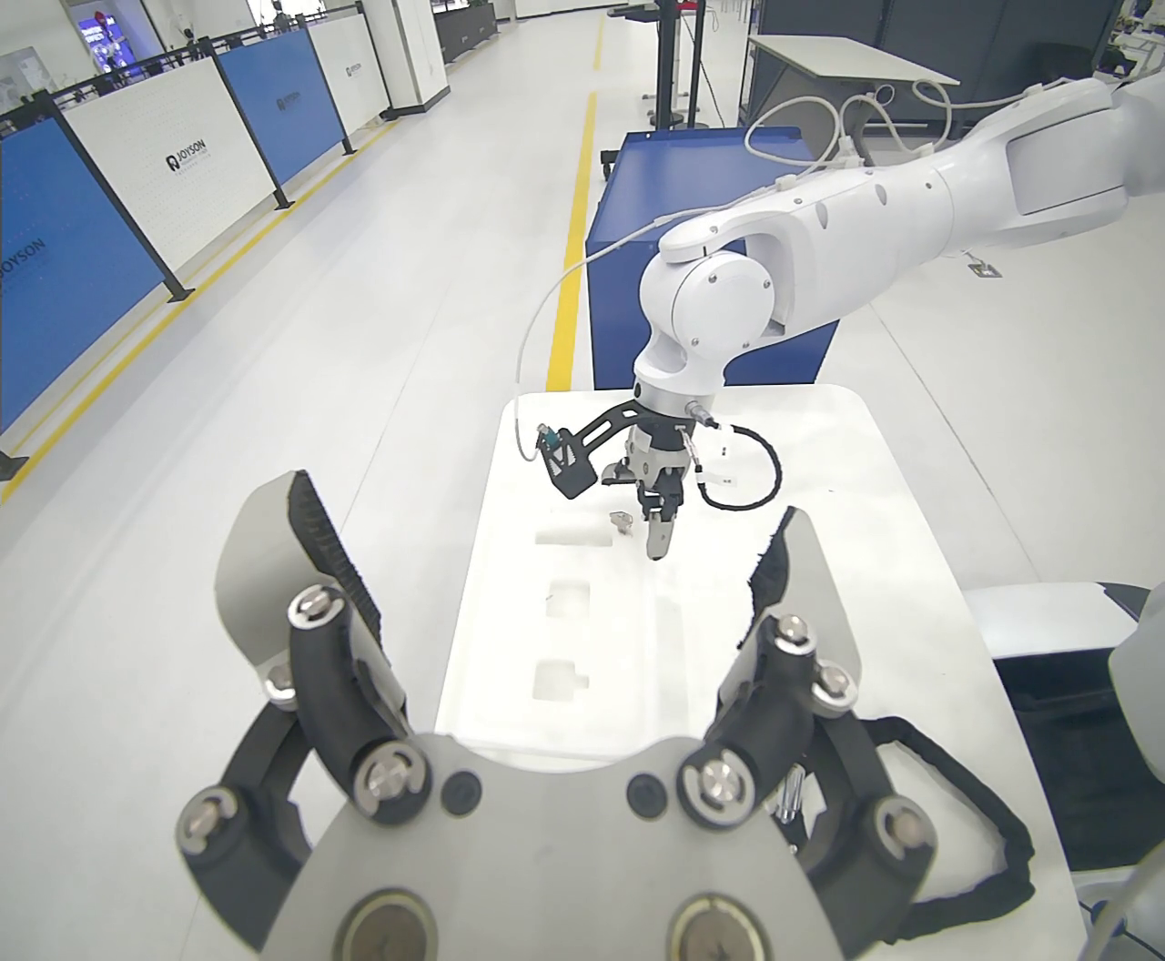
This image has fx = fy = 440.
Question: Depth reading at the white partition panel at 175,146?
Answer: 253.3 cm

